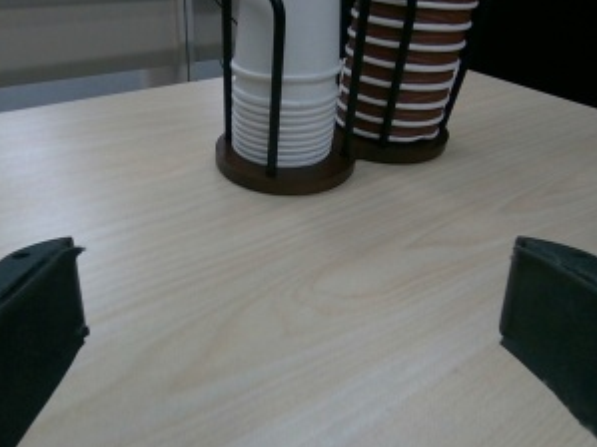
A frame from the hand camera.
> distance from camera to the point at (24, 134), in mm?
342 mm
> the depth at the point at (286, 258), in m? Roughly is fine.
0.24 m
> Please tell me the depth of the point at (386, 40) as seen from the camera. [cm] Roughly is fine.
31 cm
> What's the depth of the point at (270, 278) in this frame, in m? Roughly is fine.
0.23 m
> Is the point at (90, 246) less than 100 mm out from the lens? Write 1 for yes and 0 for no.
0
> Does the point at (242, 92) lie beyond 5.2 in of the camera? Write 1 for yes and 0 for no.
1
